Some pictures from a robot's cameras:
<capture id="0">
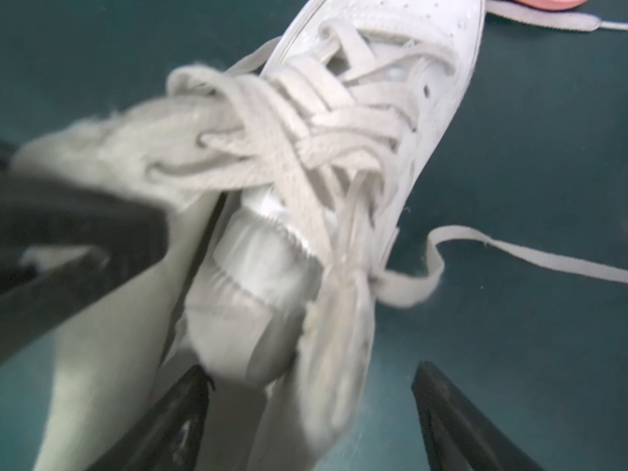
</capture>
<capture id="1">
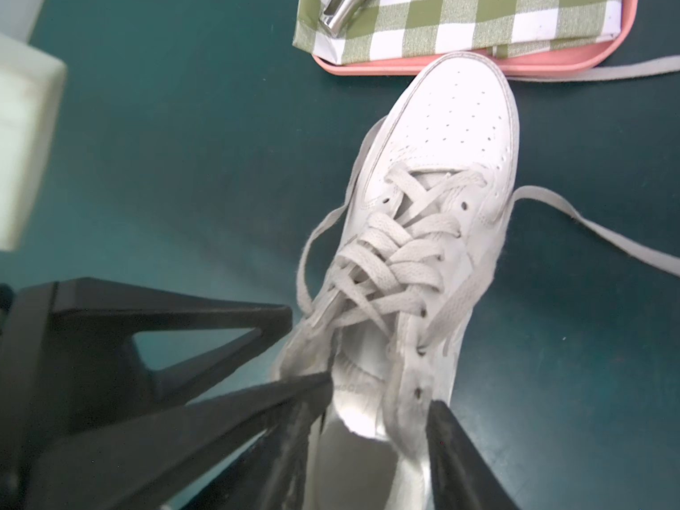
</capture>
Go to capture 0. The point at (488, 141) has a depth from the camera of 166 mm.
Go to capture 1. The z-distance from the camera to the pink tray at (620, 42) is 170 mm.
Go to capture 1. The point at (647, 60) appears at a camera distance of 175 mm.
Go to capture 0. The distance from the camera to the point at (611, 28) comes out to 167 mm.
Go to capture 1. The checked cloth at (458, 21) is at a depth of 204 mm.
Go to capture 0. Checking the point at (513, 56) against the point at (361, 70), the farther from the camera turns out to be the point at (513, 56).
